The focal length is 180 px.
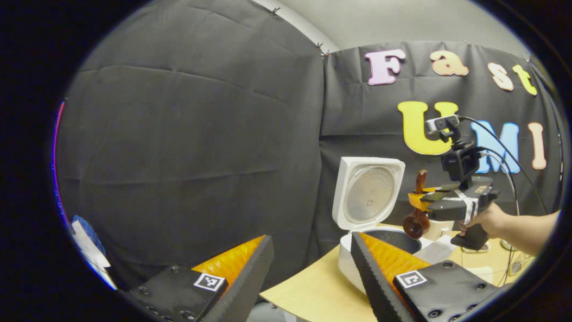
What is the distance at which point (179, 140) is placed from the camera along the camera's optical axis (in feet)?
1.698

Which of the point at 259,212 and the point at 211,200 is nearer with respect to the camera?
the point at 211,200

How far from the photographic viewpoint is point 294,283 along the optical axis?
44.2cm

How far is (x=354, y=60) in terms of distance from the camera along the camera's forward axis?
1.053 metres

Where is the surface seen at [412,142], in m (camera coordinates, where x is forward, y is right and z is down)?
(0.762, 0.684, -0.118)

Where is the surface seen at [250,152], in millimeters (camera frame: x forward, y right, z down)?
(769, -161, -41)

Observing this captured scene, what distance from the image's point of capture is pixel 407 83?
2.532ft

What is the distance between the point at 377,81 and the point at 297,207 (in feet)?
3.510

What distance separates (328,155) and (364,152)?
0.255 meters

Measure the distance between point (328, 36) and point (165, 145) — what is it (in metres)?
3.391

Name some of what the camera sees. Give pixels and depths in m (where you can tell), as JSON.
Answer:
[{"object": "desk", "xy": [316, 294]}, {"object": "white rice cooker", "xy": [367, 209], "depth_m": 0.528}]

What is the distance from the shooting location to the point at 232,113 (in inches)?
26.44

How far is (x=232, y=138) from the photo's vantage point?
0.691 meters

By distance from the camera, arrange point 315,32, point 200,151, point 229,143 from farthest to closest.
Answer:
point 315,32, point 229,143, point 200,151

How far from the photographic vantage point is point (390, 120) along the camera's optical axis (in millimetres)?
858

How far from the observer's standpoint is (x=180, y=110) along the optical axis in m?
0.501

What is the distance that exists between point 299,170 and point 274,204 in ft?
0.934

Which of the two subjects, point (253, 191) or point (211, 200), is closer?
point (211, 200)
